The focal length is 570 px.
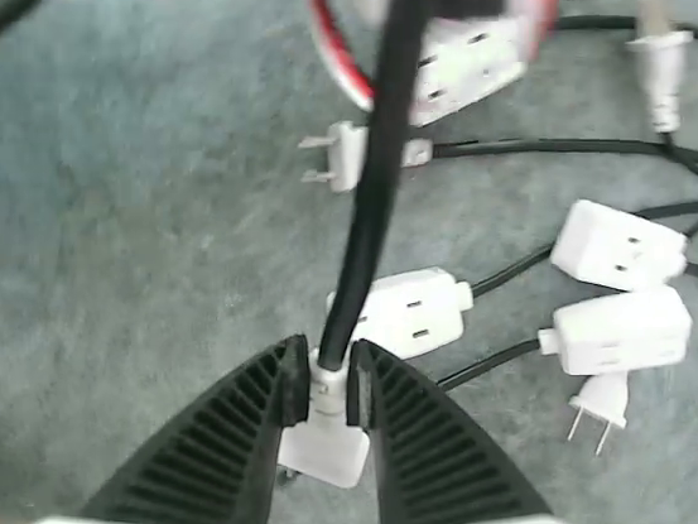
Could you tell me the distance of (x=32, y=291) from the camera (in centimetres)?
21.6

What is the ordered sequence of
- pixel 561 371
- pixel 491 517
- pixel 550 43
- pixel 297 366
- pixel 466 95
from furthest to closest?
pixel 561 371 > pixel 550 43 > pixel 466 95 > pixel 297 366 > pixel 491 517

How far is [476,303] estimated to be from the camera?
9.61 inches

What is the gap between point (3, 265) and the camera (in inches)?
8.36

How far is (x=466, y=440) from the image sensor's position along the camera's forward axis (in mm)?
96

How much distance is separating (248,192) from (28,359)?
0.103 metres

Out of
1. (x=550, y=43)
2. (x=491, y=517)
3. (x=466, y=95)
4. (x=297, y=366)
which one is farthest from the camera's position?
(x=550, y=43)

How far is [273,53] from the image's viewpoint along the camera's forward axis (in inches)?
8.42

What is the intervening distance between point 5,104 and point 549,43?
20.6cm

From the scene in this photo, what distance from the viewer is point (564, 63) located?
23.2cm

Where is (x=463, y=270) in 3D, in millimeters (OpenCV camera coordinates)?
(49, 4, 241)

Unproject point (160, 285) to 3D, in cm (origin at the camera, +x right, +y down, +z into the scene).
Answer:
(-7.2, 0.9, 22.2)

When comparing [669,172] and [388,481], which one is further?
[669,172]

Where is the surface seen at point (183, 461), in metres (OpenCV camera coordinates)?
(-0.026, 0.032, 0.091)

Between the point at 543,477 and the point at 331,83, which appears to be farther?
the point at 543,477

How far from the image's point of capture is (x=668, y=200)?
251 millimetres

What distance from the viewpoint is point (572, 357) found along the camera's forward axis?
23.7 cm

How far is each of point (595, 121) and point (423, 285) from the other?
10.4 cm

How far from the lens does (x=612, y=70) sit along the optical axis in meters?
0.236

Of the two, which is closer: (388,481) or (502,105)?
(388,481)

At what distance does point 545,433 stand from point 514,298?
6.8cm

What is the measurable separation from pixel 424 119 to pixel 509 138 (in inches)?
1.83

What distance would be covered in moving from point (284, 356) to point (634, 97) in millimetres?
200
